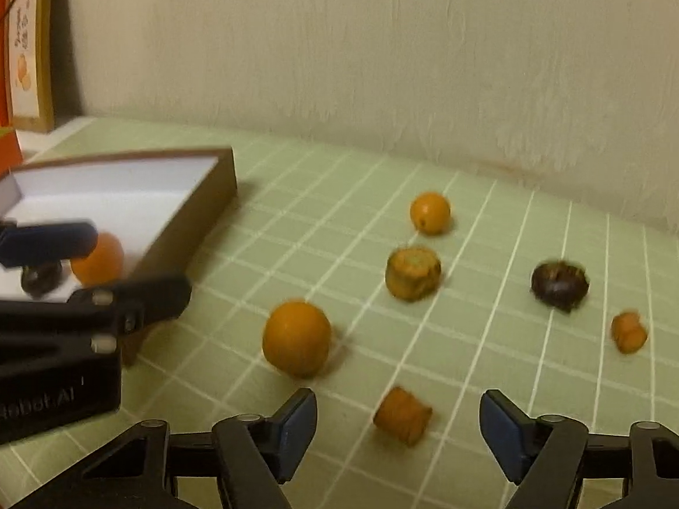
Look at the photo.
**Question:** For an observer opposite the camera and looking at it, does the small orange fruit at (x=429, y=212) appear to the right of the dark round fruit at (x=559, y=283)?
**Answer:** yes

**Question:** If a robot sorting these two by position mixed up its rule and ordered them left-to-right instead of right-to-left, which comes first, the small brown-orange fruit at (x=630, y=333) or the small orange fruit at (x=429, y=212)?
**Answer:** the small orange fruit

**Question:** If fog creeps into the image from the top edge, which of the small brown-orange fruit at (x=630, y=333) or the small orange fruit at (x=429, y=212) is swallowed first?
**Answer:** the small orange fruit

**Question:** Sweeping your eyes across from the left edge, would the dark round fruit at (x=559, y=283) be seen after or before the midpoint?
**Answer:** after

